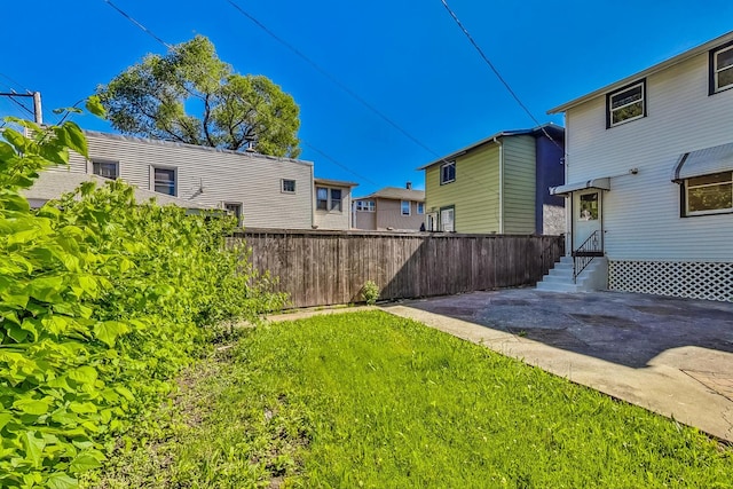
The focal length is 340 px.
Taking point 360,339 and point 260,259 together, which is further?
point 260,259

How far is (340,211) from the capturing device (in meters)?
19.7

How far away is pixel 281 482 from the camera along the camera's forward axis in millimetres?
1935

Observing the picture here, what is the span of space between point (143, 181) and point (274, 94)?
12.3 m

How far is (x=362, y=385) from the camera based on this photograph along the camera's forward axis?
3076 millimetres

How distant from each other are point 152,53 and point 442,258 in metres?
20.8

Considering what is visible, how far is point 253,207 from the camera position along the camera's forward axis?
14555 mm

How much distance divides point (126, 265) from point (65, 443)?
0.67m

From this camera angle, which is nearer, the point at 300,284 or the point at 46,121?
the point at 300,284

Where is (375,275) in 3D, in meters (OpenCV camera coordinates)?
(0.20, 0.72, 7.91)

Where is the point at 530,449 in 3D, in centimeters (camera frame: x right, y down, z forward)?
(102, 128, 210)

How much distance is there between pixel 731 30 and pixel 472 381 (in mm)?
10083

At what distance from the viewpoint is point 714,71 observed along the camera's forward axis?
7.82 m

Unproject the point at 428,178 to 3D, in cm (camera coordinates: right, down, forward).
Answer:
(339, -361, 1836)

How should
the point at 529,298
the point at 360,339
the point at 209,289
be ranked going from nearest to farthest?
1. the point at 209,289
2. the point at 360,339
3. the point at 529,298

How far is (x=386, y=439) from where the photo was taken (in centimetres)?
226

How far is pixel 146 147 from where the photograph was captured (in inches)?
502

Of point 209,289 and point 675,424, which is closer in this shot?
point 675,424

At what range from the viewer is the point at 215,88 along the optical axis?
818 inches

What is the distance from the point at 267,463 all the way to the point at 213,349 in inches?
97.4

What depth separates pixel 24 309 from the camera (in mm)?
1140

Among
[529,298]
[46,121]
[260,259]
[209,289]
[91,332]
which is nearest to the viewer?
[91,332]

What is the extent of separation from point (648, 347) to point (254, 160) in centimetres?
1428
